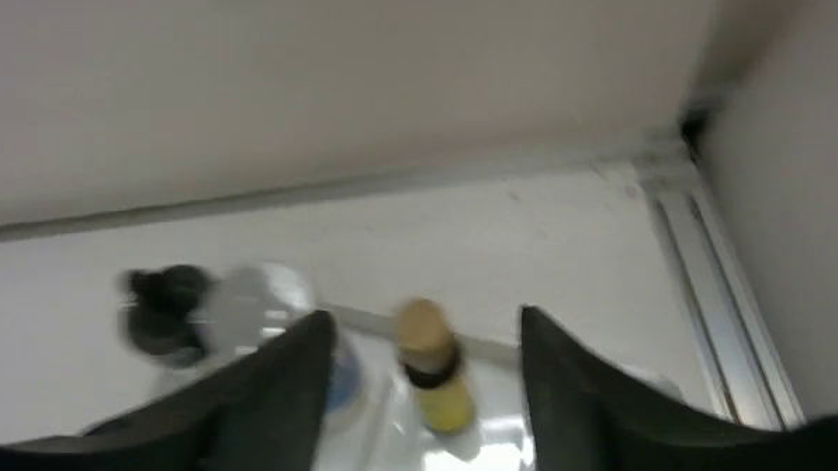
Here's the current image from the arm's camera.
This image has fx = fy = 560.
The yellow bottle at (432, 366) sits 0.134 meters from the gripper's fingertips.
